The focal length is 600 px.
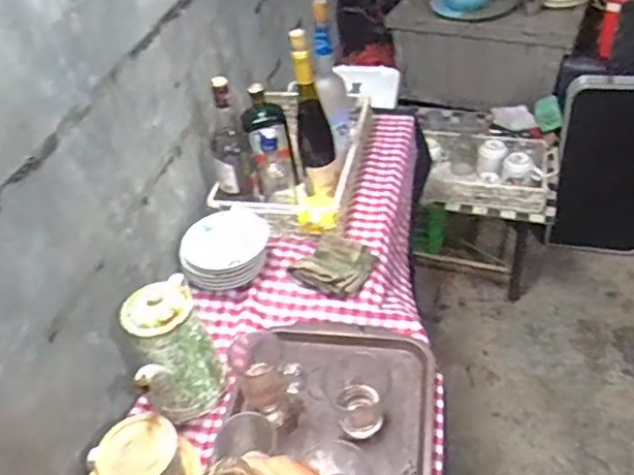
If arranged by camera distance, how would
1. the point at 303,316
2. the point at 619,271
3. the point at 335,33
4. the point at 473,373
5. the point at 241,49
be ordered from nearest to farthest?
the point at 303,316, the point at 241,49, the point at 473,373, the point at 619,271, the point at 335,33

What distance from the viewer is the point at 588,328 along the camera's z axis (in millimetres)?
1936

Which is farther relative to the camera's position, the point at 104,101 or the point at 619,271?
the point at 619,271

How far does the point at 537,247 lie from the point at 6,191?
1857mm

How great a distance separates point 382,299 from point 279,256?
211 mm

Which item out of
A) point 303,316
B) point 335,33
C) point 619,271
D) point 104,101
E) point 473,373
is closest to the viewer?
point 104,101

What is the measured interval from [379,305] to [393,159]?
0.412m

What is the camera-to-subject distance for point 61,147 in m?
0.766

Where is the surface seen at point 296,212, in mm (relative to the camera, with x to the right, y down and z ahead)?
(-38, -48, 1122)

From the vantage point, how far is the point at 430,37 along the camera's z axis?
207.5 centimetres

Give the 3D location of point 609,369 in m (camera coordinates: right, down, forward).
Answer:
(0.897, 0.404, 1.826)

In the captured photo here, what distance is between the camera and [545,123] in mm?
1892

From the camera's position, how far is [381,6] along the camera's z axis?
2112mm

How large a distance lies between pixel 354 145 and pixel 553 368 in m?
1.069

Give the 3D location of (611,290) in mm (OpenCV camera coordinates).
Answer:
(1014, 183, 2049)

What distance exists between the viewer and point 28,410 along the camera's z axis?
0.737 m

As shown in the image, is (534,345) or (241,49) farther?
(534,345)

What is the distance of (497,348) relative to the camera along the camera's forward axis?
6.055 feet

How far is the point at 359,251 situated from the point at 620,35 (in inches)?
52.70

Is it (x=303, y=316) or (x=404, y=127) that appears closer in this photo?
(x=303, y=316)

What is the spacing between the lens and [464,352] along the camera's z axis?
181.6cm

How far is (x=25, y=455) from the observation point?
0.738 m

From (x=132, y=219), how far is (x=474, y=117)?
1394 mm
